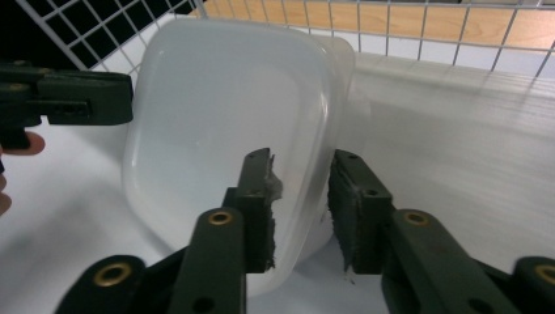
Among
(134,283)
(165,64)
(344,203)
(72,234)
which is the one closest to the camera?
(134,283)

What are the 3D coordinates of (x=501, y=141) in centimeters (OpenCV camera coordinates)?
(13.1, -0.9, 16.5)

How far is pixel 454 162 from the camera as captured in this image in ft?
0.54

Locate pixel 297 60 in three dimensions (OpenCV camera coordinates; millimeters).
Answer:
(7, -33, 98)

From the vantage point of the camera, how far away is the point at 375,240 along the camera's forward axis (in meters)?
0.07

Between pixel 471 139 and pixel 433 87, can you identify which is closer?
pixel 471 139

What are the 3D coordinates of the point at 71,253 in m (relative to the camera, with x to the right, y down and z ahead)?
(-0.162, 0.076, 0.222)

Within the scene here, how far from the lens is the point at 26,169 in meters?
0.31

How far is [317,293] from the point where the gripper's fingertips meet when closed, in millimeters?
83

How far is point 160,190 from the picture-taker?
0.540 feet

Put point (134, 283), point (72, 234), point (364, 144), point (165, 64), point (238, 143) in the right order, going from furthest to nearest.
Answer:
point (72, 234) → point (364, 144) → point (165, 64) → point (238, 143) → point (134, 283)

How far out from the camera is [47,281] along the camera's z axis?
211mm

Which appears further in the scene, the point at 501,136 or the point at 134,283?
the point at 501,136

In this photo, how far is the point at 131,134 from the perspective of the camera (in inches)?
6.99

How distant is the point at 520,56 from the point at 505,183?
13.1cm

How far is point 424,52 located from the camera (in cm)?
25.5

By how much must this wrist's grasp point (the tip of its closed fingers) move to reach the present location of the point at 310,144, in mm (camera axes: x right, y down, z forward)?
(2, -10, -21)

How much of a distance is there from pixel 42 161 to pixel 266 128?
0.33 m

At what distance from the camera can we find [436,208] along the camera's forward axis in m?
0.15

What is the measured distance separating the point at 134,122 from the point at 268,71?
11.0 centimetres

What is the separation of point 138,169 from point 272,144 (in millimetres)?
110

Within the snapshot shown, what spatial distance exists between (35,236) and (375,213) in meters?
0.29

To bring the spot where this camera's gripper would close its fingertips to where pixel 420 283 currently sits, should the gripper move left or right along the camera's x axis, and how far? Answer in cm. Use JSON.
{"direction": "right", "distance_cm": 1.7}

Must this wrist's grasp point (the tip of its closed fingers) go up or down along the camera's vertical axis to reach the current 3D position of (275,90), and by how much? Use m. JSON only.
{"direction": "up", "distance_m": 0.030}

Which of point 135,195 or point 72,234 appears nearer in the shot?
point 135,195

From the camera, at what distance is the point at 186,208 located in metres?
0.15

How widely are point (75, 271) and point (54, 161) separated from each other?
0.15 meters
